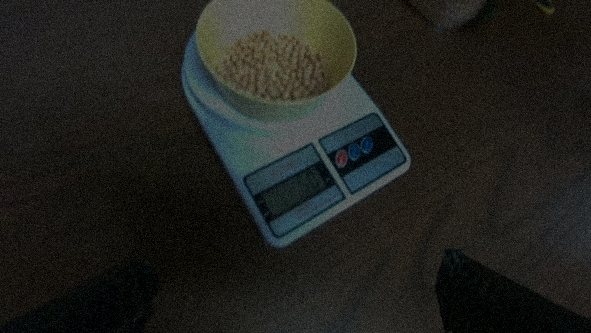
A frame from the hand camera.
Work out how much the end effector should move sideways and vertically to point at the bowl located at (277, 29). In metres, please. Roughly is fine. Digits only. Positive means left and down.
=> (0.02, -0.07)
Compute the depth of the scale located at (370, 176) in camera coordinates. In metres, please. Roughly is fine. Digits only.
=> 0.26
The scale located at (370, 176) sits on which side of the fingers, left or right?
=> right
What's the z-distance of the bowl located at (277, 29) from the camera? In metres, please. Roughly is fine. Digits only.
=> 0.27
